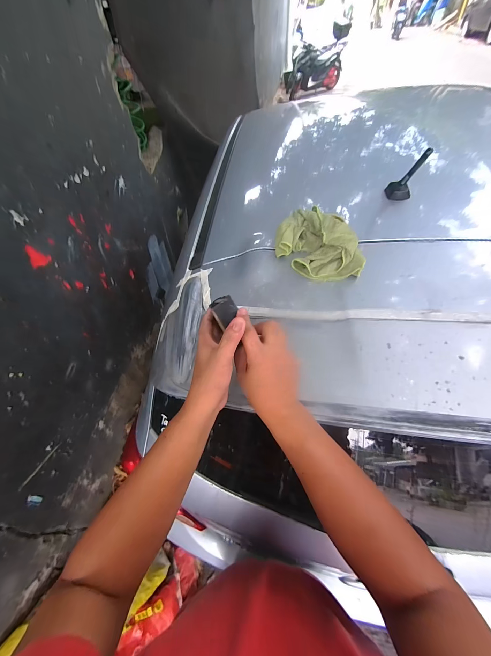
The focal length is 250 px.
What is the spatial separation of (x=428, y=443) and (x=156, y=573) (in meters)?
1.492

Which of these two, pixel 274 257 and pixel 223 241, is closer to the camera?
pixel 274 257

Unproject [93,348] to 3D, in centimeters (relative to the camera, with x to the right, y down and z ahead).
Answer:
(-74.6, 9.9, 124.6)

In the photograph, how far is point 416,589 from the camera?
25.8 cm

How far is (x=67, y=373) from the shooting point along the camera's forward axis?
1.096m

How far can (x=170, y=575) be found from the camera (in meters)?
1.269

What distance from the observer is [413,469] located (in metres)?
1.530

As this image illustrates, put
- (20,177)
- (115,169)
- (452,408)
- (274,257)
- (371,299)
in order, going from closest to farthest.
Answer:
1. (452,408)
2. (371,299)
3. (274,257)
4. (20,177)
5. (115,169)

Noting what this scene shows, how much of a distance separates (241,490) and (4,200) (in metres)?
1.077

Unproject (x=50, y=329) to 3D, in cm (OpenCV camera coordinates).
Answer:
(-75.3, 0.5, 97.7)

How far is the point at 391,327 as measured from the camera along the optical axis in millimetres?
432

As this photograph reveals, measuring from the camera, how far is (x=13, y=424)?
881 mm

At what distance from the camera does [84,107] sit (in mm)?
1029

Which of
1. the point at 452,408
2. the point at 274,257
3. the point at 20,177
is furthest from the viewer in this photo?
the point at 20,177

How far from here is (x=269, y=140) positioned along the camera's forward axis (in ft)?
7.699

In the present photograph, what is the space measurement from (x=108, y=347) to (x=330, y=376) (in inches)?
50.04

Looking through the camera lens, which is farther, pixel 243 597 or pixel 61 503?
pixel 61 503

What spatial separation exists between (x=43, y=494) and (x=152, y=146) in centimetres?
195.1

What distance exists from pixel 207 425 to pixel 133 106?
5.762ft

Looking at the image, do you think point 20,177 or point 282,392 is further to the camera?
point 20,177

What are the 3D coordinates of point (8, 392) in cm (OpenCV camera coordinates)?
(-80.1, 21.7, 85.7)

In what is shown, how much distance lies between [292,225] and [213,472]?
1.994 ft

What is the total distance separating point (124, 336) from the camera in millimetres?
1491
